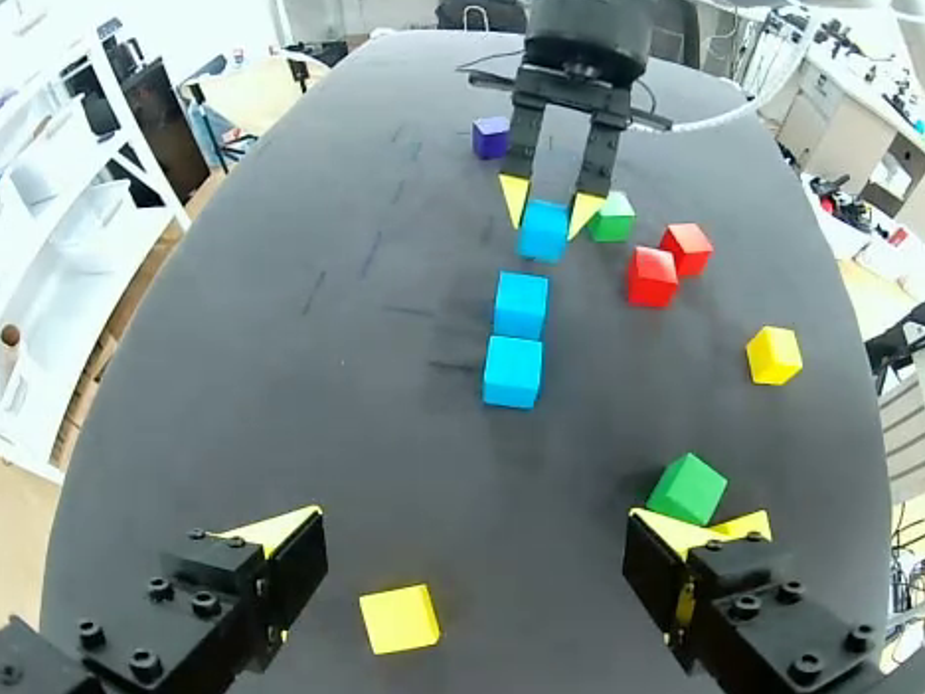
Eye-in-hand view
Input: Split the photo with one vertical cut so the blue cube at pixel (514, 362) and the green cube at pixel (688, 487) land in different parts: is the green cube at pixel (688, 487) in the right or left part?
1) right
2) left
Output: 1)
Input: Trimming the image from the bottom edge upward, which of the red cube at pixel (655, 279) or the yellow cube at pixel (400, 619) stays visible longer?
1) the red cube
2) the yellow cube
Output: 1)
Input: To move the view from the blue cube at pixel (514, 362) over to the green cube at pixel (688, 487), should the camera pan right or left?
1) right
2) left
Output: 1)
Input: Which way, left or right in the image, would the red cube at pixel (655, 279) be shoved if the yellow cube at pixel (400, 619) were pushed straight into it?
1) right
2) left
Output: 1)
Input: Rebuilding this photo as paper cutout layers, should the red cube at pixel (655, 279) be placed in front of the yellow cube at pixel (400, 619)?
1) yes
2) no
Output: 2)
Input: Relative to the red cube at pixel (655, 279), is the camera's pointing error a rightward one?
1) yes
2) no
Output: 2)
